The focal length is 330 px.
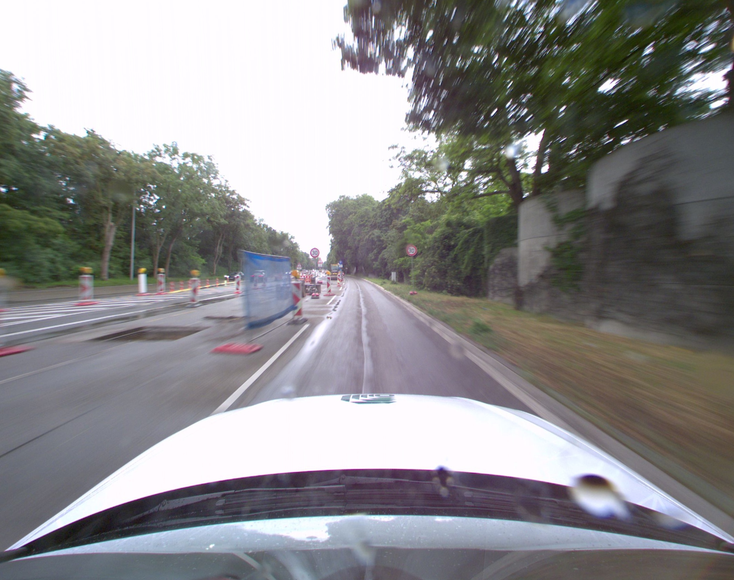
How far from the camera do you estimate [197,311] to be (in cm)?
1288

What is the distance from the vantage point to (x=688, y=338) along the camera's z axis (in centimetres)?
623

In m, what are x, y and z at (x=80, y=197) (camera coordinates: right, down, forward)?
(-30.37, -9.63, 33.57)

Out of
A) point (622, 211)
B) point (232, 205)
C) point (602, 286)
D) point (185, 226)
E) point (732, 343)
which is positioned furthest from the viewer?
point (232, 205)

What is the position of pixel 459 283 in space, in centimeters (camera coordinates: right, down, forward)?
(577, -47, 2068)

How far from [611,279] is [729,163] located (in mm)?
2821

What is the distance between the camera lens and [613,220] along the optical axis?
743 cm

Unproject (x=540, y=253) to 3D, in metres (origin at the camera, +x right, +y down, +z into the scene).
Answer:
(6.15, -1.31, 11.65)

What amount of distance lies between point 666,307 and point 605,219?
7.61ft

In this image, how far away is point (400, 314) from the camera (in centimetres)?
1159

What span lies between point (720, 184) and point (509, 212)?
41.7 feet

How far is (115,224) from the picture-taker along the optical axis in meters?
31.2

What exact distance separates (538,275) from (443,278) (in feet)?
32.6

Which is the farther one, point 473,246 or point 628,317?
point 473,246

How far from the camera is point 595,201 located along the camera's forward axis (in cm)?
827

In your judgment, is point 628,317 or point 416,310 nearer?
point 628,317

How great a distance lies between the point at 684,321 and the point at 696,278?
0.82 metres

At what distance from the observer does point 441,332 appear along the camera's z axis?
26.0 feet

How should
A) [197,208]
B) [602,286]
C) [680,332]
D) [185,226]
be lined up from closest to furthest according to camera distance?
1. [680,332]
2. [602,286]
3. [197,208]
4. [185,226]

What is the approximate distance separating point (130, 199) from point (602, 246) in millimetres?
37393

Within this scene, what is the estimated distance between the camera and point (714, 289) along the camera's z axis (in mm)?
5917

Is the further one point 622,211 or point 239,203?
point 239,203

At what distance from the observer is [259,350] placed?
6549 mm
